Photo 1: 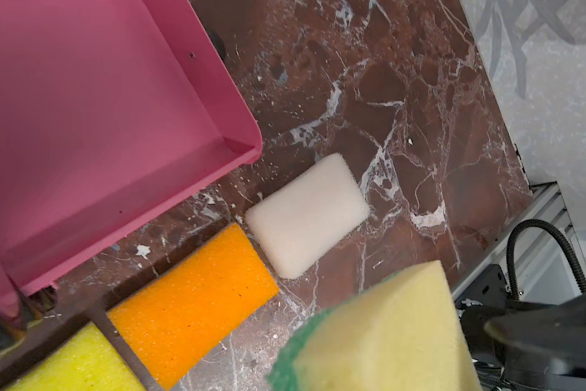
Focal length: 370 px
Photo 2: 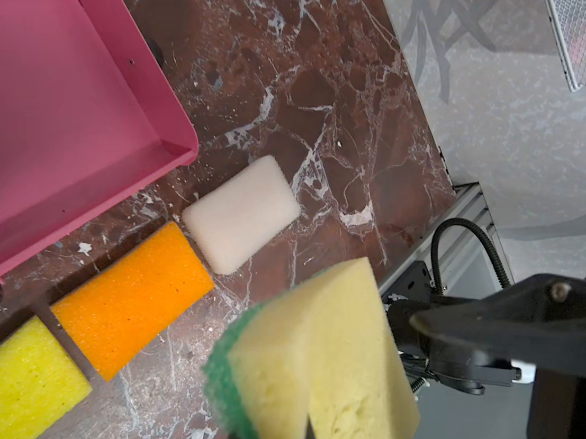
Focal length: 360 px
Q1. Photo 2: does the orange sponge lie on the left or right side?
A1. left

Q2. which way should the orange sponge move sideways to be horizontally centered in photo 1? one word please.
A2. right

